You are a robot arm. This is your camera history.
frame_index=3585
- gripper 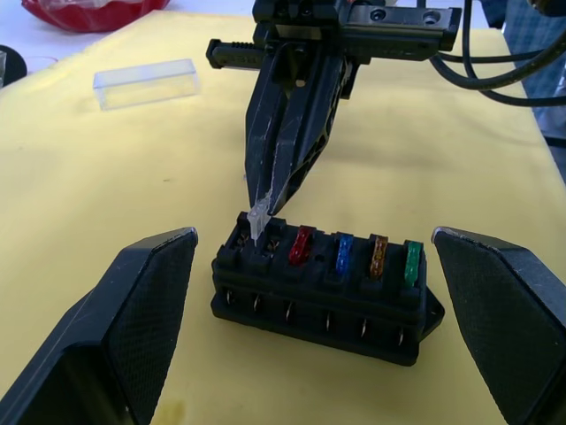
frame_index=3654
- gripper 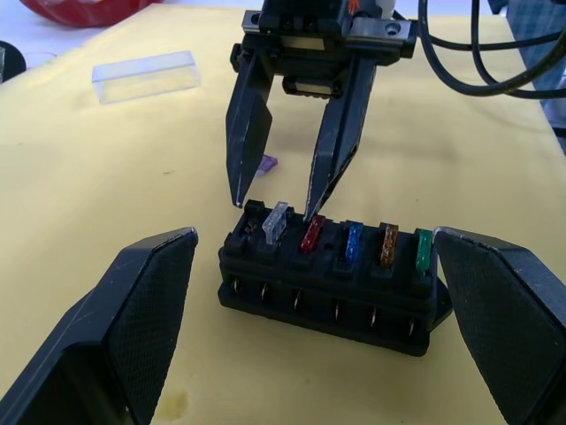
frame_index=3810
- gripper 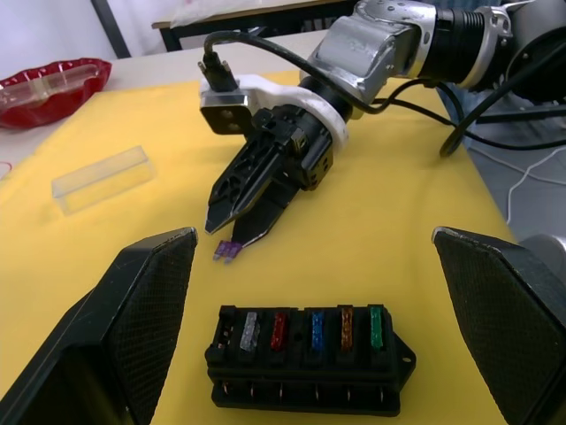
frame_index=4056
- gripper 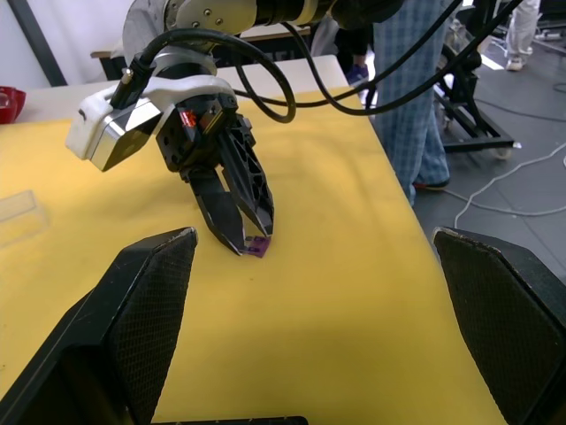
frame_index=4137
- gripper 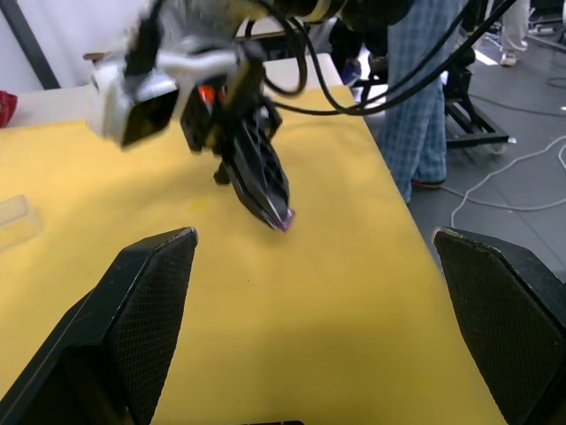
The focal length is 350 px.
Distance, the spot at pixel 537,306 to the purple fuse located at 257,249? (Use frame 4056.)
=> 198 mm.
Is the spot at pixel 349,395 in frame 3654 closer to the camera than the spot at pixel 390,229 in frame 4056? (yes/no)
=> Yes.
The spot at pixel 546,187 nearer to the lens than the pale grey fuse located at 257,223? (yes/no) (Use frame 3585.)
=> No.
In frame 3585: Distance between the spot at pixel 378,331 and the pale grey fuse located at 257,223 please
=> 69 mm.
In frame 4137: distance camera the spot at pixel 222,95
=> 221 mm.
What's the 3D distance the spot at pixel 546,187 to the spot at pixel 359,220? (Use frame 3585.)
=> 133 mm.
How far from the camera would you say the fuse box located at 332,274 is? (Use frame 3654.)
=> 144 mm.
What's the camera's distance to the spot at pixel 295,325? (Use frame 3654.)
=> 160 mm.
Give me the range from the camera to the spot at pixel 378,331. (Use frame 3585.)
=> 147 mm.
